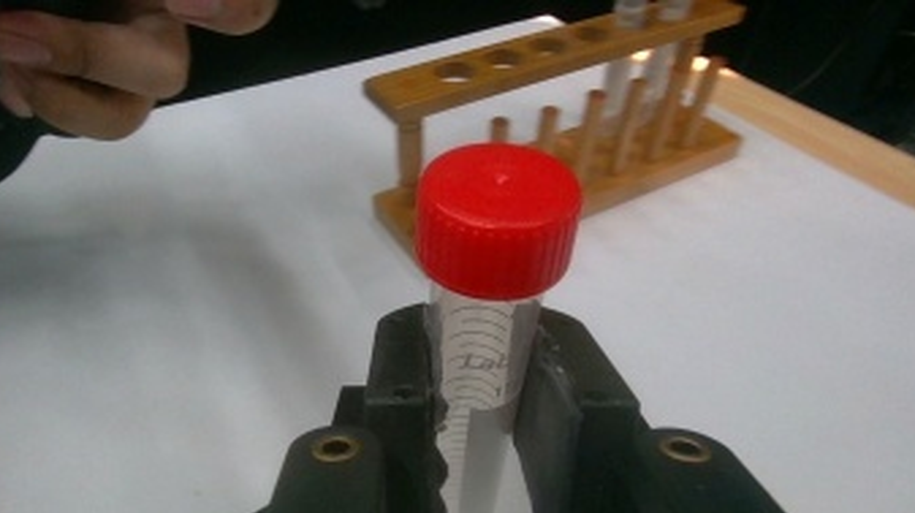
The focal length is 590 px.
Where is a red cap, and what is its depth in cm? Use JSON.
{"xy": [500, 194], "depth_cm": 6.2}
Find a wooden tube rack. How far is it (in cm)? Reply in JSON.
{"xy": [628, 156], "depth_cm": 36.5}
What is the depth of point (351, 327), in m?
0.294
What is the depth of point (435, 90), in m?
0.285
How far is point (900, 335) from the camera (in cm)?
28.5
